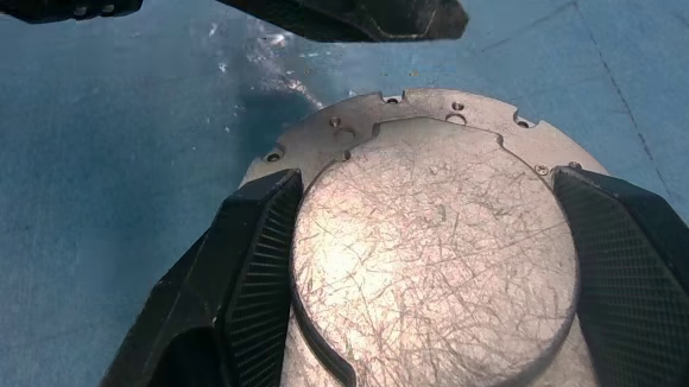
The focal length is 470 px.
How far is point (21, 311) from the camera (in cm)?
12.4
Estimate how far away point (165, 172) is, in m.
0.149
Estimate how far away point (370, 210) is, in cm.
9.3
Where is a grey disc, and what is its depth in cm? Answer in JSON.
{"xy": [434, 252], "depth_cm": 8.7}
